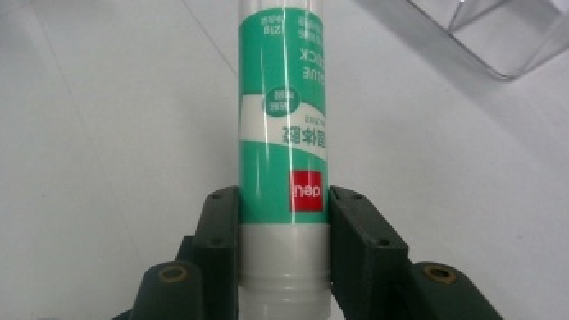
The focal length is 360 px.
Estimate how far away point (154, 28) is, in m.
0.234
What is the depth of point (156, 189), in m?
0.184
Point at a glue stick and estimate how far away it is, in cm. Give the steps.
Location: (284, 227)
Edge pixels: (241, 162), (325, 162)
Span in the image = 325 - 241 = 84 px
Physical span ≈ 1.9 cm
Depth = focal length · physical span / span in the image = 360 · 1.9 / 84 = 8.1 cm
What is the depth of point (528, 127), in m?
0.172
